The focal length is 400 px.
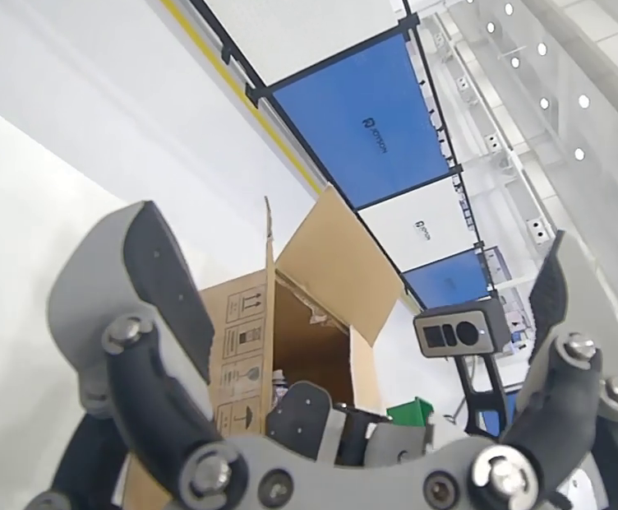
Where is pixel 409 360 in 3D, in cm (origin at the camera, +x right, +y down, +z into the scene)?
(105.9, 110.2, 413.1)

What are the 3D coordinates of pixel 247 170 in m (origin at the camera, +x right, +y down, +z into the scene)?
(-0.343, -0.482, 2.250)

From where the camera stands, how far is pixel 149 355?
0.266ft

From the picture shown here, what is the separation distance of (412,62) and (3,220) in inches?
100.43

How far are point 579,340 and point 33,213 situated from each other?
458 mm

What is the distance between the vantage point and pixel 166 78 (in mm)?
1801

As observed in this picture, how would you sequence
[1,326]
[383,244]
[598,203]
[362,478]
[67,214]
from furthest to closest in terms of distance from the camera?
[598,203] → [383,244] → [67,214] → [1,326] → [362,478]

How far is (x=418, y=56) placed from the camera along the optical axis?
2.38 meters

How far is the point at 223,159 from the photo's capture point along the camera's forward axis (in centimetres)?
205.0

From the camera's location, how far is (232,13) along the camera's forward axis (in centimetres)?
216.7

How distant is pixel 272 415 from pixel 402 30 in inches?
99.21

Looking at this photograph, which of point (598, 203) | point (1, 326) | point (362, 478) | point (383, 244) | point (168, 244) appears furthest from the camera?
point (598, 203)

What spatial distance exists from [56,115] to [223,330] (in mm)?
1172

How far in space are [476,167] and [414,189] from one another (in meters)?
3.34

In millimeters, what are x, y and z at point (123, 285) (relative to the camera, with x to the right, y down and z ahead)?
(-39, 6, 87)

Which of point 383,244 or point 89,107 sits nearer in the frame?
point 89,107

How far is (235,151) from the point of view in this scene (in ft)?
7.14

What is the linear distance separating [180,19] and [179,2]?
0.456 ft

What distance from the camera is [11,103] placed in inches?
43.85

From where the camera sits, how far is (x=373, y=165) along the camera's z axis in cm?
313.7

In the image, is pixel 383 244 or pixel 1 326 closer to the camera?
pixel 1 326

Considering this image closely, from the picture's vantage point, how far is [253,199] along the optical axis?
220.3 centimetres

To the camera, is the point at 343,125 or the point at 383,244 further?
the point at 383,244
